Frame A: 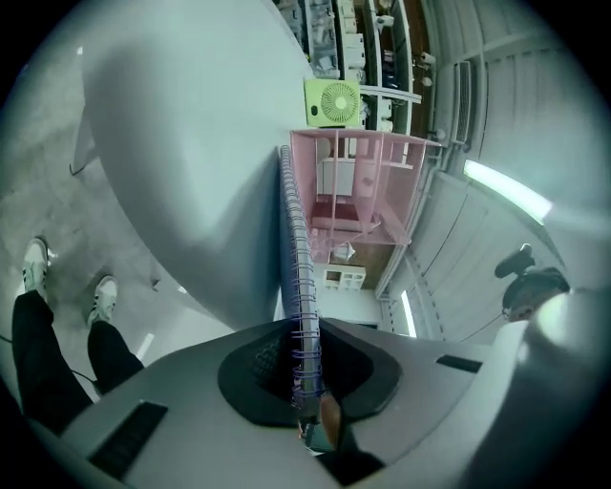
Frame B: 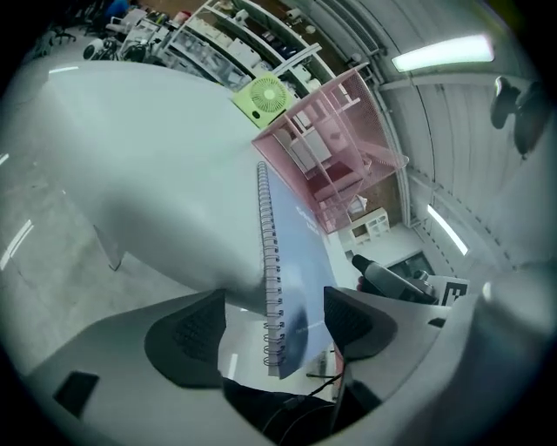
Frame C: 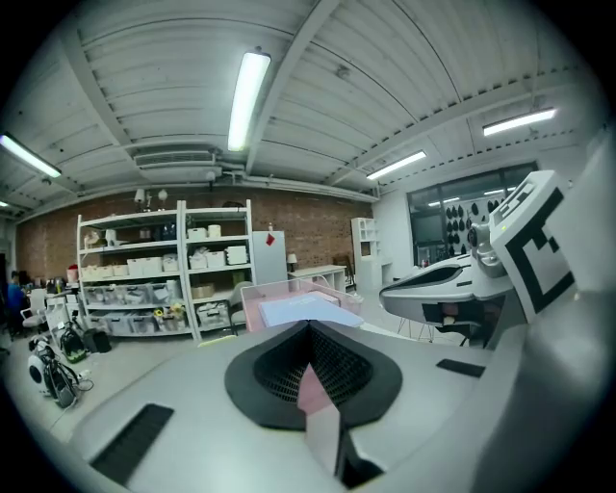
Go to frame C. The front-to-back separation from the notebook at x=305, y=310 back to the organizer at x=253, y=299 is 11 centimetres.
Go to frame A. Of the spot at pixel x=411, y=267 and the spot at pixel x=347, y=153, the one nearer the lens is the spot at pixel x=347, y=153.
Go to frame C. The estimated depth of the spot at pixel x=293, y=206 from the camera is 310 centimetres.
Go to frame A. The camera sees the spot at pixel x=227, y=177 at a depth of 10 centimetres.
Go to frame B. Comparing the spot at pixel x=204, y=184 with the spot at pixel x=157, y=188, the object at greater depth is the spot at pixel x=204, y=184.
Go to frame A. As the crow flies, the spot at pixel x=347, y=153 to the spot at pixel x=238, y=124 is 215 centimetres.
